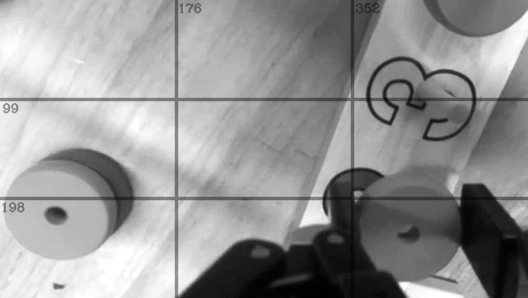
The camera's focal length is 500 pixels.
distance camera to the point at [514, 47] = 176 mm.
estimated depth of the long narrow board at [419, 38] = 171 mm.
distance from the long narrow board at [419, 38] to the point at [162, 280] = 143 mm.
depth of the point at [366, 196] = 160 mm.
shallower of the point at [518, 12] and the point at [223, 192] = The point at [518, 12].
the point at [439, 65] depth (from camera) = 175 mm.
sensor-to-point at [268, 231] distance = 211 mm.
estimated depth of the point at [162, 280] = 219 mm.
